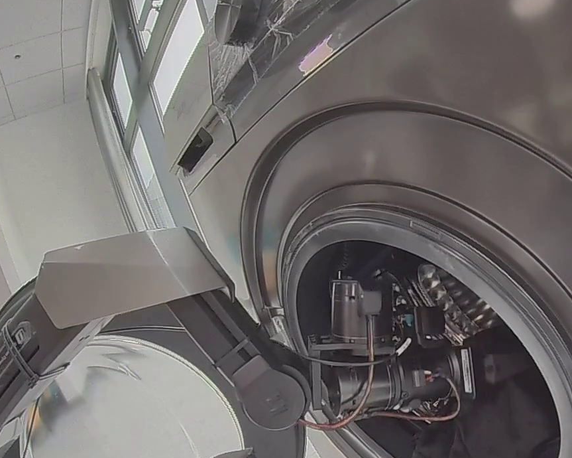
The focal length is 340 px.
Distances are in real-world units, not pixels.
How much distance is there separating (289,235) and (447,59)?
0.212 metres

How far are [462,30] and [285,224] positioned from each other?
220mm

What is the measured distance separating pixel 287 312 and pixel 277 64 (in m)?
0.251

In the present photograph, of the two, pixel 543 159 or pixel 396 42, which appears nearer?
pixel 543 159

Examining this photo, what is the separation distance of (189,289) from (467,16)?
24.7cm

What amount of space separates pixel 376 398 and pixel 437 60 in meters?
0.251

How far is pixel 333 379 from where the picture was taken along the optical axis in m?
0.273

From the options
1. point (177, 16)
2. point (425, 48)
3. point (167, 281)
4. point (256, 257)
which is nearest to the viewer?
point (425, 48)

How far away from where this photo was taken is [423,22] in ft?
0.465

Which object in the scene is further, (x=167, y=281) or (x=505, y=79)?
(x=167, y=281)

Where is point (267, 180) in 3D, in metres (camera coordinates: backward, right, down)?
(-0.310, -0.017, -0.042)

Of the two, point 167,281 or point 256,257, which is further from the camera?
point 256,257

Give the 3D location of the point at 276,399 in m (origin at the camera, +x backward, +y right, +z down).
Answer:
(-0.270, -0.014, 0.138)

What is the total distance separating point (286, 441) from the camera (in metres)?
0.397

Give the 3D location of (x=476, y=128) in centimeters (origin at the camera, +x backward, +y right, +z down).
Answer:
(-13.9, 8.3, -4.9)

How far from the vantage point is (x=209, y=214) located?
1.474 feet

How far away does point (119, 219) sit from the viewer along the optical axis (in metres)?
3.811

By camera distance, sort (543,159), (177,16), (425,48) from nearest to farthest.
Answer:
(543,159) → (425,48) → (177,16)

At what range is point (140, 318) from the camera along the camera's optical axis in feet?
1.291

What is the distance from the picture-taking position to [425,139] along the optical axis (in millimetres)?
167

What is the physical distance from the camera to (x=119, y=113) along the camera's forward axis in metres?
3.731

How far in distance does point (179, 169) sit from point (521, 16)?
1.379 ft

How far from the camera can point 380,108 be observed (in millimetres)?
182
